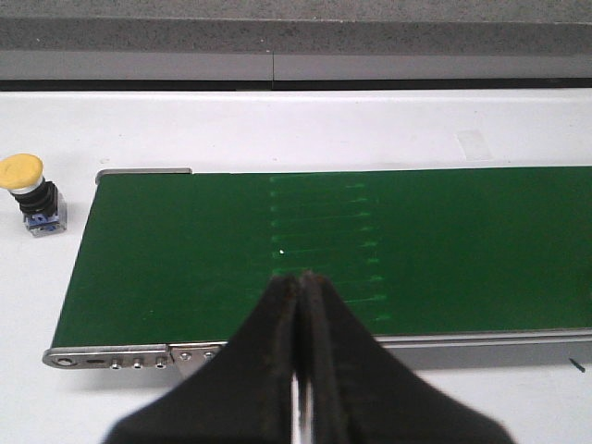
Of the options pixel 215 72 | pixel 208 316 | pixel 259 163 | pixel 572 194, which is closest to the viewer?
pixel 208 316

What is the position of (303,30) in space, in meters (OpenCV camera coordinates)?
(0.008, -0.187, 0.497)

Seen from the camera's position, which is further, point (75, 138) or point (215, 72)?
point (215, 72)

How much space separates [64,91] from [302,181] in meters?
0.35

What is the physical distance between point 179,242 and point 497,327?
0.23 m

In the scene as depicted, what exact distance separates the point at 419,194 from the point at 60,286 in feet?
1.04

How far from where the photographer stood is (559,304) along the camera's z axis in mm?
321

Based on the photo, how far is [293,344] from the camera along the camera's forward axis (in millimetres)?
90

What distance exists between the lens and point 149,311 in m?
0.31

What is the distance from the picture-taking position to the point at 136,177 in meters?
0.38

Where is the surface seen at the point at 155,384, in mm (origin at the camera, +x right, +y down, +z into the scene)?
(-108, 139, 349)

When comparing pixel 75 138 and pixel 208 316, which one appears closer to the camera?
pixel 208 316

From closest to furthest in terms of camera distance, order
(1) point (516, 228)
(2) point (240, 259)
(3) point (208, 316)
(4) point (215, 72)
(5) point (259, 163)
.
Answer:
1. (3) point (208, 316)
2. (2) point (240, 259)
3. (1) point (516, 228)
4. (5) point (259, 163)
5. (4) point (215, 72)

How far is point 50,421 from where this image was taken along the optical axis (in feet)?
1.08

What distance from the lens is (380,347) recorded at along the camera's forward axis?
0.249 ft

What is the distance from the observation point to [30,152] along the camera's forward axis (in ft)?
1.60

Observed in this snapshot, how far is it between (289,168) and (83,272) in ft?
0.76

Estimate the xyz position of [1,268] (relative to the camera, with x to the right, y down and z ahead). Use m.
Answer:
(-0.260, 0.059, 0.403)

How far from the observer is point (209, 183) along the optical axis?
1.248 ft

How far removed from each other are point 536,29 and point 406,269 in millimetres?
351

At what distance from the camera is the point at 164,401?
2.41 inches

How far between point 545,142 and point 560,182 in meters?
0.15

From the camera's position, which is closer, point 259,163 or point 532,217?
point 532,217
